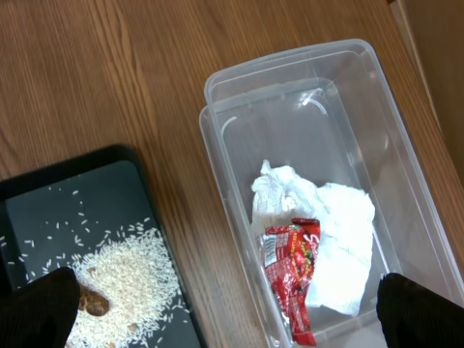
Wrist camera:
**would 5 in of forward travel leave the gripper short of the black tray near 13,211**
Yes

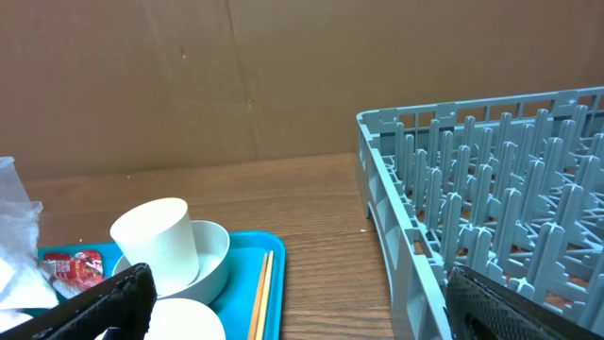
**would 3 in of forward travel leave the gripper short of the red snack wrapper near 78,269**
Yes

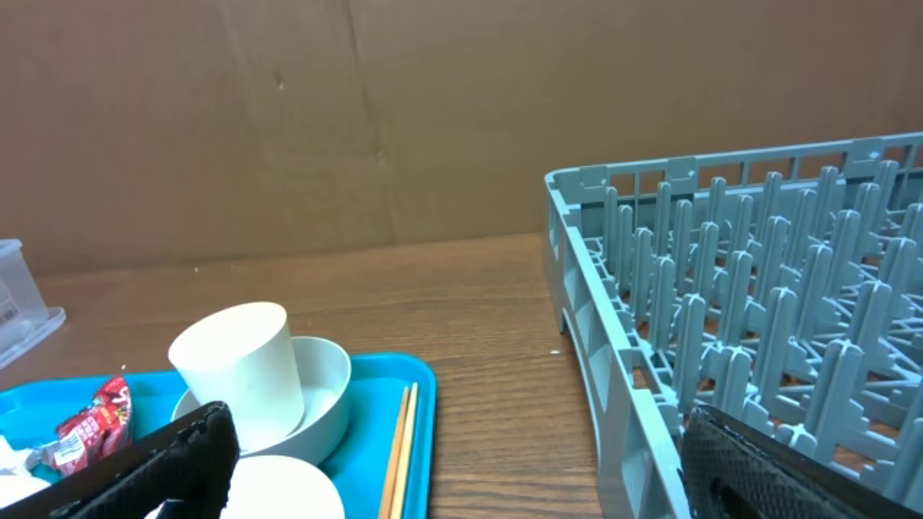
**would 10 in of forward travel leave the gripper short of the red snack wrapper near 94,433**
No

